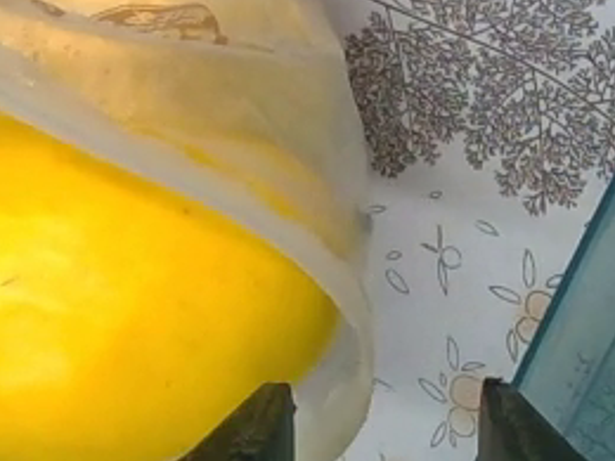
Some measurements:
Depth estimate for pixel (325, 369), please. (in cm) 17.5
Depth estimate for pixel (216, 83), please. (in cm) 17.5
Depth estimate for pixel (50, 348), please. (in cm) 14.8
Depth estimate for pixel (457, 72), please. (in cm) 27.1
